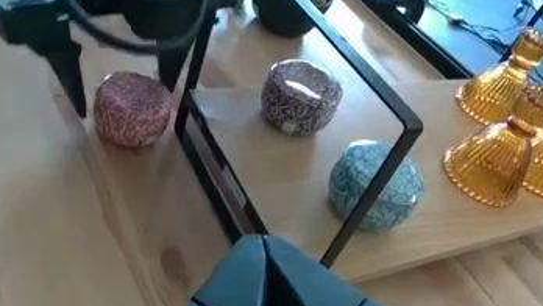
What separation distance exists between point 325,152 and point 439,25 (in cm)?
310.2

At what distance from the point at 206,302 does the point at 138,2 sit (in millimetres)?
300

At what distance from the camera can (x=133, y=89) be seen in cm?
41.0

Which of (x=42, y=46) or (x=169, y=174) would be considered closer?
(x=42, y=46)

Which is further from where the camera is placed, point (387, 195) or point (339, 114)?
point (339, 114)

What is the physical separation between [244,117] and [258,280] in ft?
1.111

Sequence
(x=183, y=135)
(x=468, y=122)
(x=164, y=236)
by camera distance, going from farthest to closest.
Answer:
(x=468, y=122), (x=183, y=135), (x=164, y=236)

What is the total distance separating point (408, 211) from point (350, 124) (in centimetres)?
13.4

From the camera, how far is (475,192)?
0.443m

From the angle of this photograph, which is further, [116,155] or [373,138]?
[373,138]

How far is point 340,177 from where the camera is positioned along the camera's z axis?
0.363 metres

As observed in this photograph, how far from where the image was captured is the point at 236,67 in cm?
56.1

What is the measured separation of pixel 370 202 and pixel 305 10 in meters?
0.107

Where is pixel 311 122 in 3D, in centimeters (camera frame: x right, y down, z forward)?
(3.0, -2.3, 39.7)

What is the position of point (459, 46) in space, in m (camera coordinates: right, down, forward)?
(1.106, -0.633, 3.122)

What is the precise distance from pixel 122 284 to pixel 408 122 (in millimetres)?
210

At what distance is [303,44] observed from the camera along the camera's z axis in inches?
25.56

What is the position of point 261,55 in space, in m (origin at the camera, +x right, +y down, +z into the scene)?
(-0.013, -0.114, 0.597)

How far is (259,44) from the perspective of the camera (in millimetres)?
614

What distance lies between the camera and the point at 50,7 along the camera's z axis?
31.8 cm

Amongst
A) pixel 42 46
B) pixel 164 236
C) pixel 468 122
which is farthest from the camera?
pixel 468 122

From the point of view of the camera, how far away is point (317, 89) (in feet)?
1.334

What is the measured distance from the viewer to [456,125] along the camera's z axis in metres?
0.522
